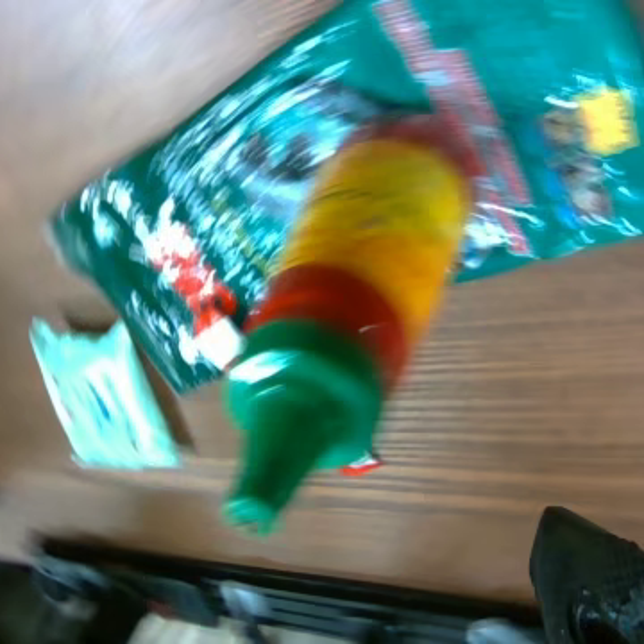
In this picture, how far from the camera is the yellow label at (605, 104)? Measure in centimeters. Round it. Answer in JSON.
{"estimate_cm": 20}
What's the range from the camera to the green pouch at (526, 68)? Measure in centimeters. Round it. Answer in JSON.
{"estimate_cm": 20}
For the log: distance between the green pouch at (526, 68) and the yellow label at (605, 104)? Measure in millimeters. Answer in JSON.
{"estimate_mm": 30}
